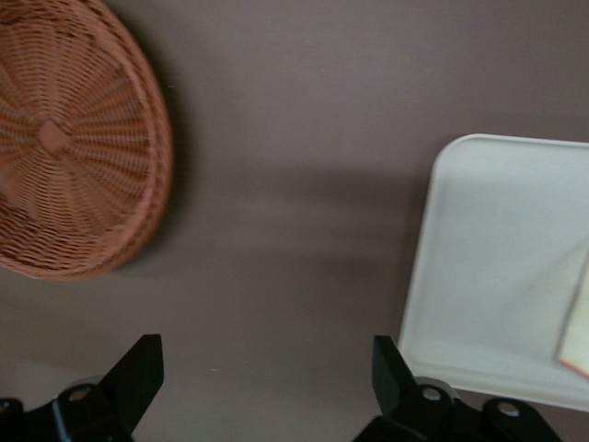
Which is nearest the camera out of the tray seen at (498, 250) and the spot at pixel (14, 332)?
=> the tray seen at (498, 250)
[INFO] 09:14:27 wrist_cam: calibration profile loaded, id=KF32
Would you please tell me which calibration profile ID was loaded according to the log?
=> The calibration profile ID is KF32.
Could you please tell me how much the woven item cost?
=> Sorry, I can't tell from a photo.
What's the depth to the spot at pixel (150, 255)?
=> 0.413m
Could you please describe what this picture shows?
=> A round woven basket and a white tray with a pale, orange-edged item on it rest on a grey-brown surface, with two black gripper fingers at the bottom.
I need to know which of the basket seen at (74, 138) and the spot at pixel (153, 155) is farther from the camera.
=> the basket seen at (74, 138)
